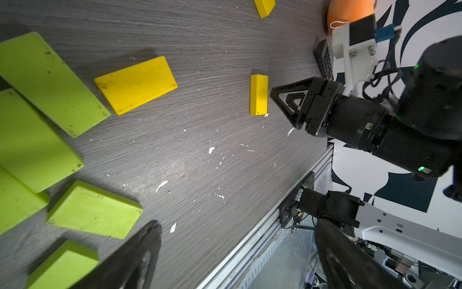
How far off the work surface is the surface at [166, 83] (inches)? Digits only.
0.6
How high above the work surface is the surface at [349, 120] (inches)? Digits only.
5.5
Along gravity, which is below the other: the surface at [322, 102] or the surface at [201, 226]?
surface at [201, 226]
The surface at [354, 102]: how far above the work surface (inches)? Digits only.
5.5
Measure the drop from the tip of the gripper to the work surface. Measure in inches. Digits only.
4.9
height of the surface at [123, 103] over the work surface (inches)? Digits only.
0.6
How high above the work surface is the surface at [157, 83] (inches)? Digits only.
0.6
